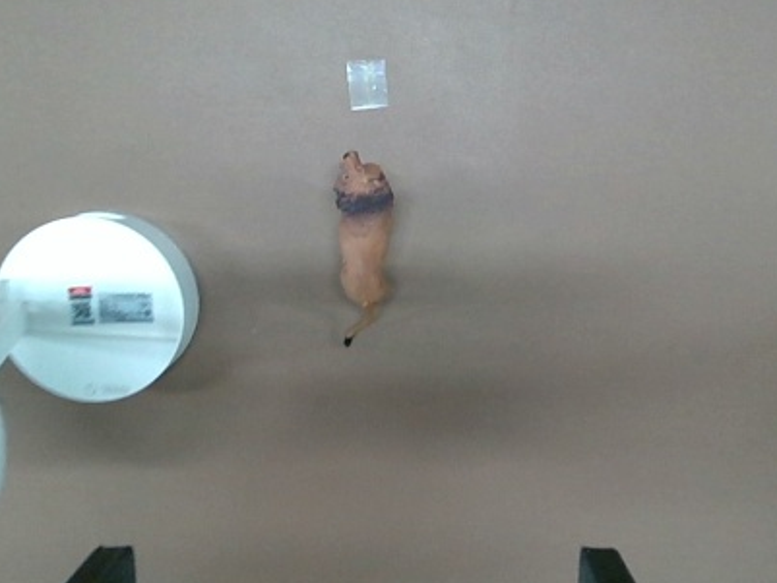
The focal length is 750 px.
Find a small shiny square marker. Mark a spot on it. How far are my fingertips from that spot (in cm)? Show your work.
Where the fingertips would meet: at (360, 565), depth ≈ 16.4 cm
Small shiny square marker: at (365, 74), depth ≈ 47.1 cm
Ahead = object depth - fingertip depth = 47.1 - 16.4 = 30.7 cm
Right of the fingertips ≈ -1.6 cm
Down from the fingertips ≈ -19.2 cm
Total distance = sqrt(ahead^2 + right^2 + down^2) = sqrt(30.7^2 + (-1.6)^2 + (-19.2)^2) = 36.2 cm
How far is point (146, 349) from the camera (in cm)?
47.0
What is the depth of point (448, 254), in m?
0.494
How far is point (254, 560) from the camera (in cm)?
53.1
